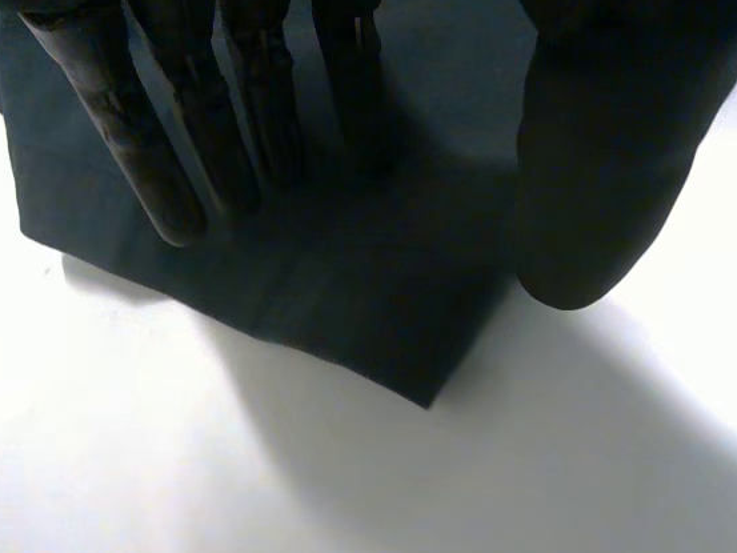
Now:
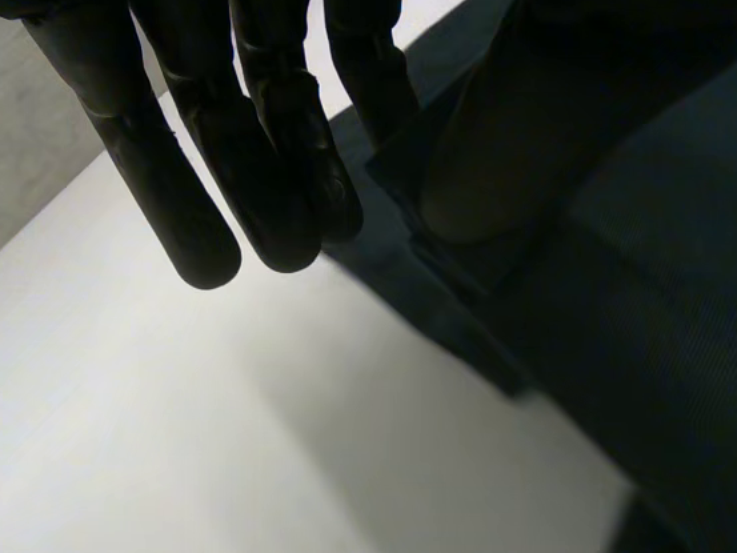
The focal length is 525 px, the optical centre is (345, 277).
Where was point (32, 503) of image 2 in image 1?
out of view
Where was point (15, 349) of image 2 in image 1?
out of view
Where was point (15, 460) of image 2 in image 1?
out of view
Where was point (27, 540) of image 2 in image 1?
out of view
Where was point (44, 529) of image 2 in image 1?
out of view
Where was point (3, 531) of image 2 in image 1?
out of view
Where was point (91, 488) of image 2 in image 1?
out of view
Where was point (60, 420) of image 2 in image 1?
out of view
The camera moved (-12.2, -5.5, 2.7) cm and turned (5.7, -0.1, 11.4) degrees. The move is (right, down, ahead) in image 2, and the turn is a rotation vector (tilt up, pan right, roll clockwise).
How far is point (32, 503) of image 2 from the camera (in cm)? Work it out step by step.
In image 1: out of view, so can't triangulate
Depth ~ 29.5 cm
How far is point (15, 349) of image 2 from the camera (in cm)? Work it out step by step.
In image 1: out of view, so can't triangulate
Depth ~ 42.6 cm
